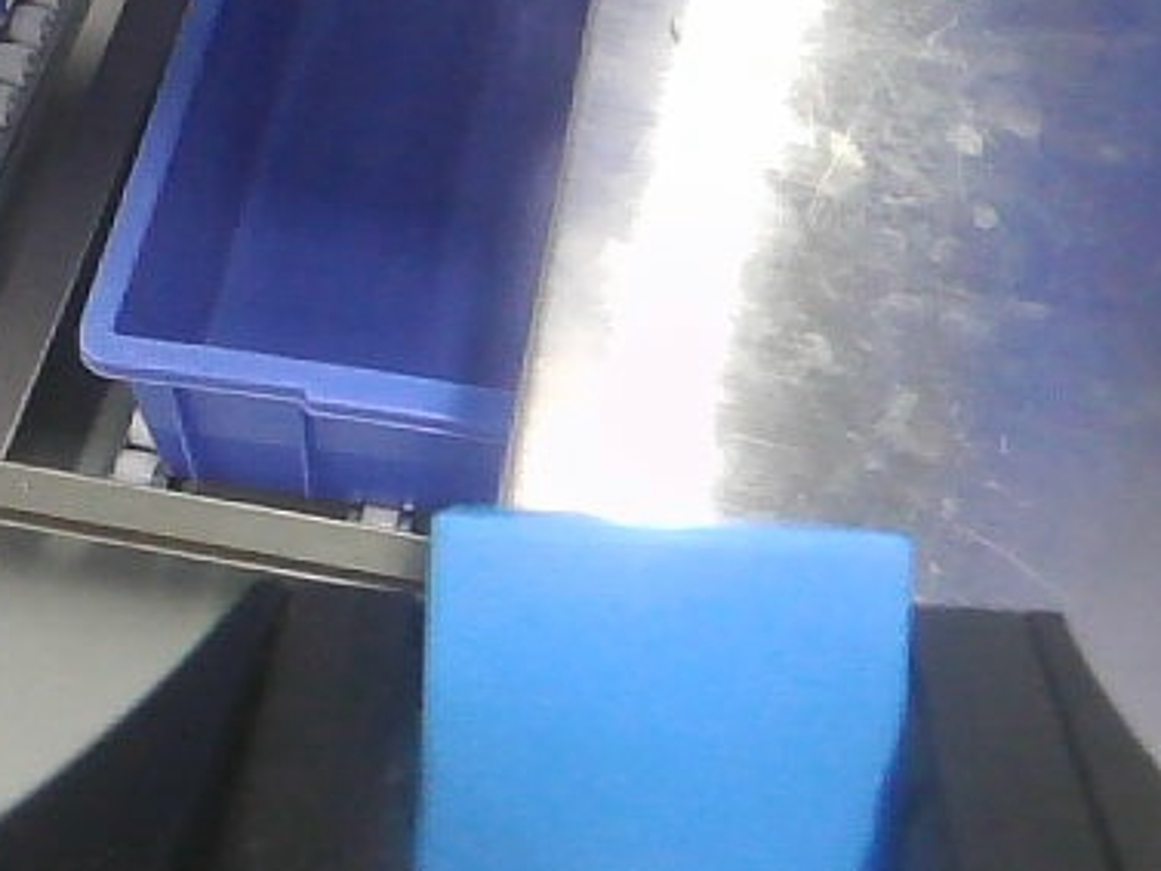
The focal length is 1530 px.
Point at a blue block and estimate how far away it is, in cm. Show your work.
Location: (666, 709)
Opposite edges: (425, 761), (890, 781)
Apparent size = √((890 − 425)² + (781 − 761)²) = 465 px
True size ≈ 3.2 cm
Distance from the camera = focal length × true size ÷ apparent size = 1530 × 3.2 ÷ 465 = 10.5 cm
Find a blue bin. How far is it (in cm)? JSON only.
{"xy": [312, 303], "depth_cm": 89.6}
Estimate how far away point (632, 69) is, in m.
0.361
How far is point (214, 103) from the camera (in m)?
0.825
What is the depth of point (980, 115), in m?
0.365
